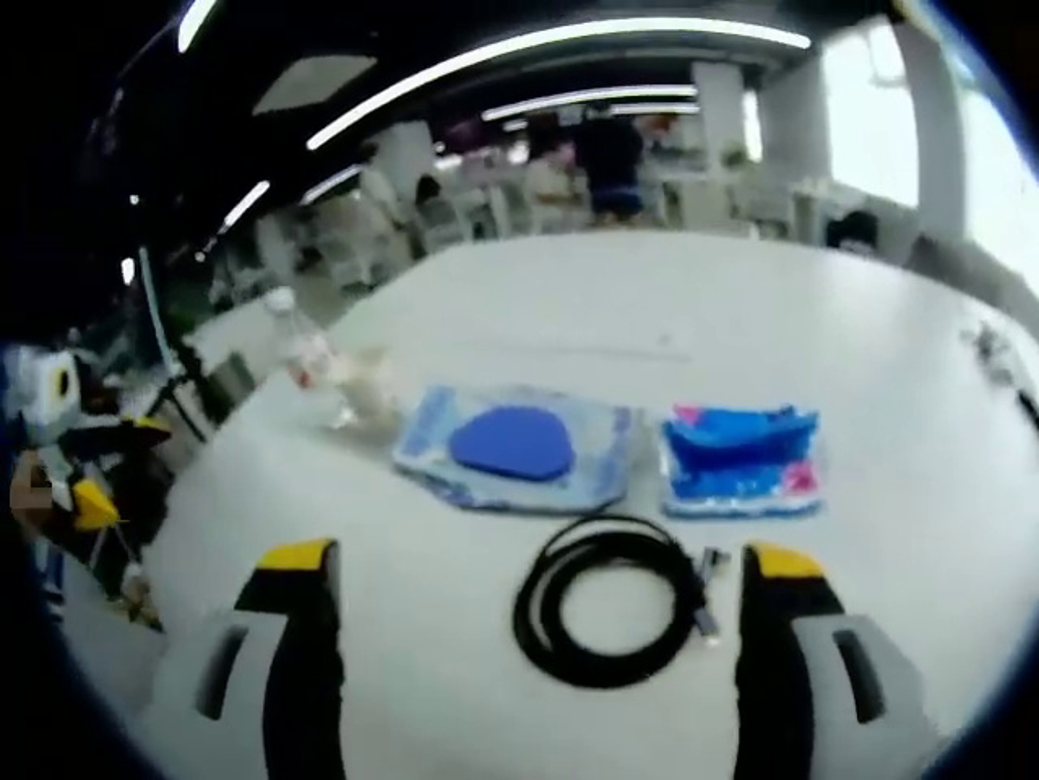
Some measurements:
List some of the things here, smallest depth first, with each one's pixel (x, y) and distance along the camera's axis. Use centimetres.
1. coiled black cable: [538, 629], 17.3 cm
2. blue and white packet: [715, 462], 22.7 cm
3. blue and white packet: [603, 436], 27.4 cm
4. clear plastic bottle: [349, 390], 29.6 cm
5. white chair: [523, 218], 229.4 cm
6. white chair: [348, 262], 253.2 cm
7. white chair: [440, 221], 260.1 cm

